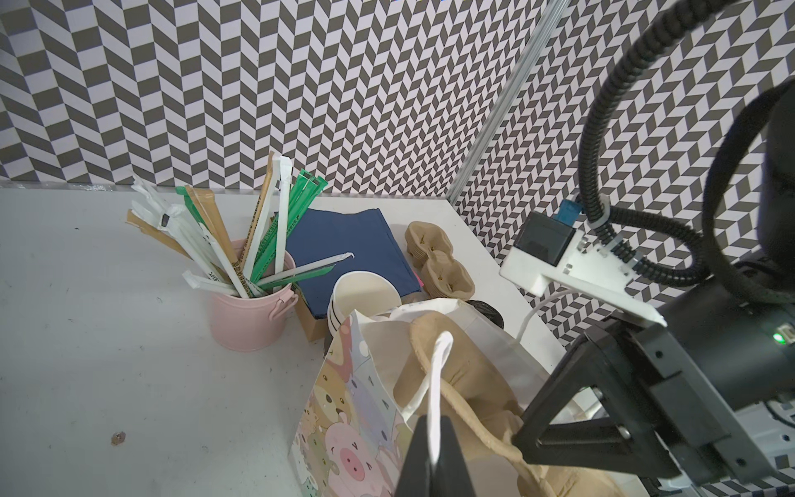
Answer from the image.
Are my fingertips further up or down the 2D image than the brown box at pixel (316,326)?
down
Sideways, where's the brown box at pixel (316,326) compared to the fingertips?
left 0.158 metres
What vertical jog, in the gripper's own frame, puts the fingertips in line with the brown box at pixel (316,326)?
down 0.182 metres
